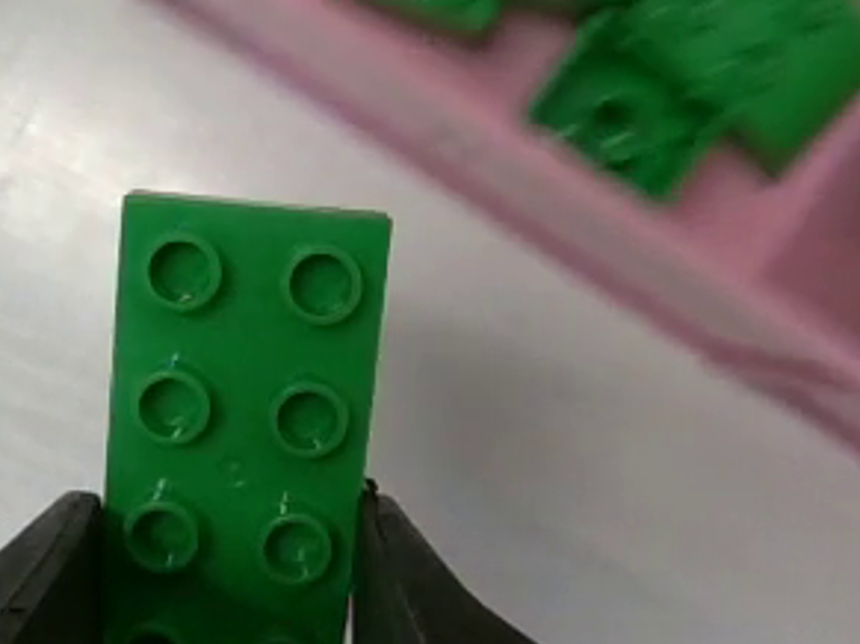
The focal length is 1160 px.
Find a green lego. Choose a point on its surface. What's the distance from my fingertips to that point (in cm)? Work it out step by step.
Where the fingertips would meet: pixel (225, 524), depth ≈ 14.9 cm
Green lego: pixel (249, 317), depth ≈ 13.5 cm
Ahead = object depth − fingertip depth = 13.5 − 14.9 = -1.4 cm
Right of the fingertips ≈ 0.3 cm
Down from the fingertips ≈ -2.6 cm
Straight-line distance = √(ahead² + right² + down²) = √((-1.4)² + 0.3² + (-2.6)²) = 3.0 cm
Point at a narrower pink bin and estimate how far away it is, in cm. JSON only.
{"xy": [858, 282], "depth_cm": 22.0}
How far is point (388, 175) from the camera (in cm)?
24.3
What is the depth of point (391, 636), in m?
0.099
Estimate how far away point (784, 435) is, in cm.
24.7
